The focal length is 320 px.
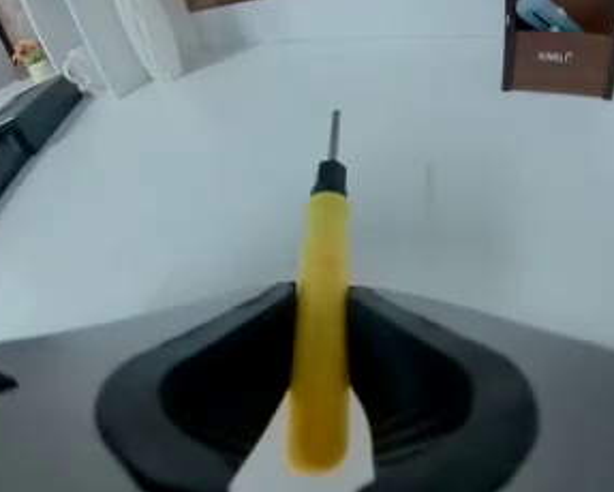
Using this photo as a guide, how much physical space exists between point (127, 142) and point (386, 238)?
1.123ft

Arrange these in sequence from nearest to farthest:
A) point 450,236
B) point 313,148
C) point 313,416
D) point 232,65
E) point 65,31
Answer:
point 313,416
point 450,236
point 313,148
point 232,65
point 65,31

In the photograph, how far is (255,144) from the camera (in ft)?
0.96

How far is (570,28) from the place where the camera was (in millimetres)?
179

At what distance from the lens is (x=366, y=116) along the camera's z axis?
0.907ft

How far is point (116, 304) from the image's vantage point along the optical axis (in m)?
0.21

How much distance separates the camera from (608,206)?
158 millimetres

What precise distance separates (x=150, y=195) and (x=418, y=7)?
398 mm

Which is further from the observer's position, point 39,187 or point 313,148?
point 39,187

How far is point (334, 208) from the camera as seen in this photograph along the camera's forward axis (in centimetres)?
12.6

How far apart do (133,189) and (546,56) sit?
1.296 ft

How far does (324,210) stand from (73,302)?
209 millimetres

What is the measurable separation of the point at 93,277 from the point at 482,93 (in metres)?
0.37

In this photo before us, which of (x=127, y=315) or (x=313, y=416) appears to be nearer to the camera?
(x=313, y=416)

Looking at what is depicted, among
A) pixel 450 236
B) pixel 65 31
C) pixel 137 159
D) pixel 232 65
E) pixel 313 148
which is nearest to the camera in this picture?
pixel 450 236

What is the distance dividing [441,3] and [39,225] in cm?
54.3

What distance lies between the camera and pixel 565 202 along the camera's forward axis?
0.17 m

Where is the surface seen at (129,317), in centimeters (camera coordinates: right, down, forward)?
(-11.1, 5.0, 20.3)

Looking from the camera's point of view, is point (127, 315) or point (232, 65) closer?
point (127, 315)

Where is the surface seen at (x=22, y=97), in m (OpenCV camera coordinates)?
(-0.566, -0.240, 0.475)

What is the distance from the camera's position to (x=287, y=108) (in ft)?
1.05

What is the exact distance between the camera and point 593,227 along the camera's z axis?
0.511ft

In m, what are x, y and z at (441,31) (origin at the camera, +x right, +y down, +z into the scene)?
(0.183, -0.275, 0.342)
